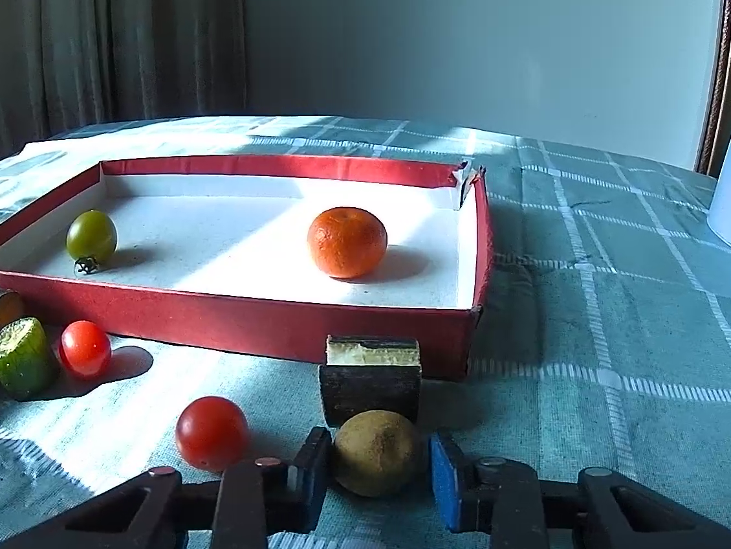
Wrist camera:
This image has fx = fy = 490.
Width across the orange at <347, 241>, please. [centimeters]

4.3 cm

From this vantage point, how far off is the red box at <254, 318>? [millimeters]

196 mm

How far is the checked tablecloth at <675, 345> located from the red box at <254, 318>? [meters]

0.212 m

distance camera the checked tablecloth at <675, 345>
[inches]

8.8 in

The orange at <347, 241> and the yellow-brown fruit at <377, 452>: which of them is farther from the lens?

the orange

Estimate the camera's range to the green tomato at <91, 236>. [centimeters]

25.7 cm

